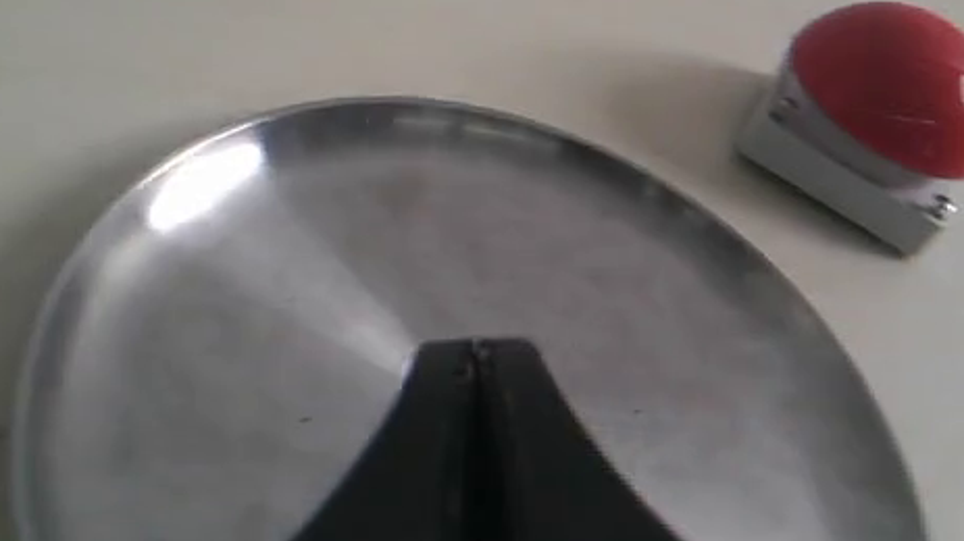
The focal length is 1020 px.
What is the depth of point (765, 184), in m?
0.435
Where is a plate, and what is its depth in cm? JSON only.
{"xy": [221, 317], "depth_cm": 30.2}
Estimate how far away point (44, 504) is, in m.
0.243
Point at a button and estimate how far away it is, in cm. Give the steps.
Location: (896, 88)
Edges: (825, 206), (942, 18)
Apparent span = √((942 - 825)² + (206 - 18)²) = 221 px
Actual span ≈ 8.6 cm
Distance from the camera = focal length × actual span / apparent span = 1020 × 8.6 / 221 = 39.7 cm
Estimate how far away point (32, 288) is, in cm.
29.2
